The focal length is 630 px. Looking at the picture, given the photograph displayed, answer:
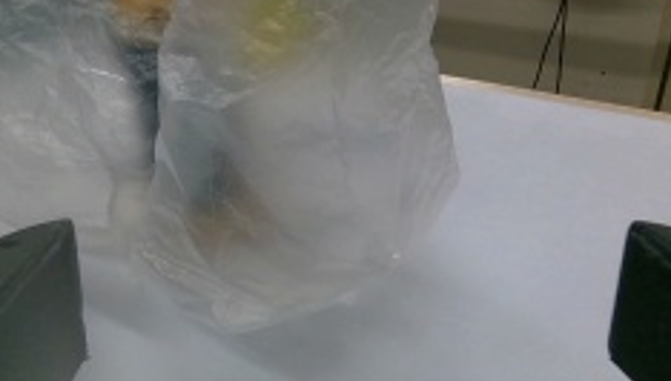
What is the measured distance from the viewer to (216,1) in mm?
163

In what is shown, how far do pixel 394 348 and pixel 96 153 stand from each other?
0.154 metres

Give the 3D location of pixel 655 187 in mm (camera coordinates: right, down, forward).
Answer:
(181, -1, 368)

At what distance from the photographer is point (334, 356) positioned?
246 millimetres

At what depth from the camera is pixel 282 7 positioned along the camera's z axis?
16.5 centimetres

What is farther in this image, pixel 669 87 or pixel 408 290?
pixel 669 87

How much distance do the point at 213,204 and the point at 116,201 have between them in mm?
97

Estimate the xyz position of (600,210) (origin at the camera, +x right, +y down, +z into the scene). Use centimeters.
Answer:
(14.1, 1.1, 34.5)

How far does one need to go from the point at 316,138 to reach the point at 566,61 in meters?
1.622

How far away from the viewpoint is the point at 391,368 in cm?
24.0

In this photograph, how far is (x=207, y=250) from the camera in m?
0.201

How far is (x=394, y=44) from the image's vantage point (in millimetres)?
194

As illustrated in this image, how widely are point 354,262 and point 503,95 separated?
0.324m

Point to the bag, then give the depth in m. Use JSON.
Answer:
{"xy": [182, 78], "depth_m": 0.174}

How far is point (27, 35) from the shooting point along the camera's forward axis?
273 millimetres

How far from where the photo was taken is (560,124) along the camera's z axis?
1.471 feet

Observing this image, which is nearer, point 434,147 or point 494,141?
point 434,147

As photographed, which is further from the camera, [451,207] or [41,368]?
[451,207]
